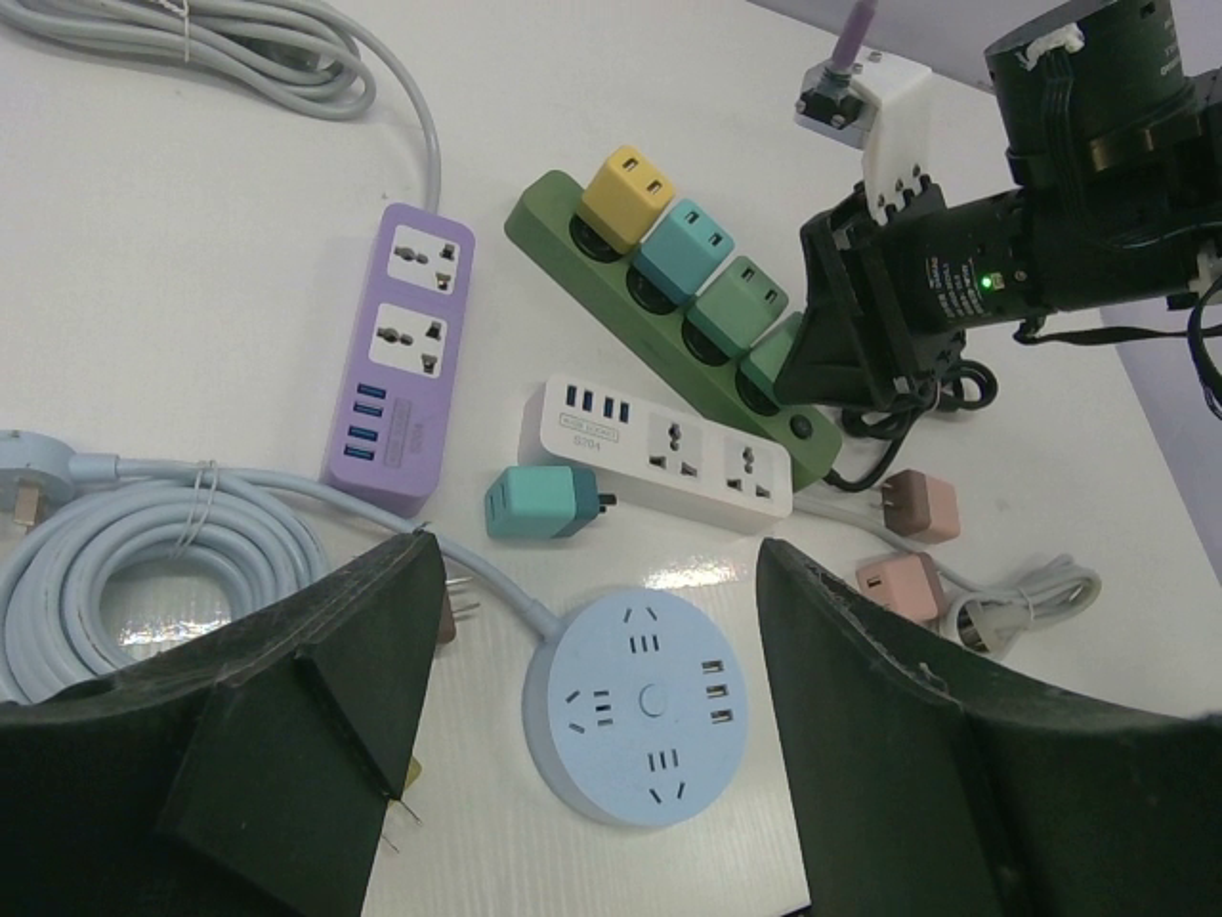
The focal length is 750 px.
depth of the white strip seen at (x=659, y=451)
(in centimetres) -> ~40.3 cm
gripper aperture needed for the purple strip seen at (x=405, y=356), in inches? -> ~1.9 in
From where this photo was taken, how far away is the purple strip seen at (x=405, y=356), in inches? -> ~13.9 in
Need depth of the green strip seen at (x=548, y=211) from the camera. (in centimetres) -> ~43.0 cm
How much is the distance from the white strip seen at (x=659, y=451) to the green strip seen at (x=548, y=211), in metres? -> ~0.155 m
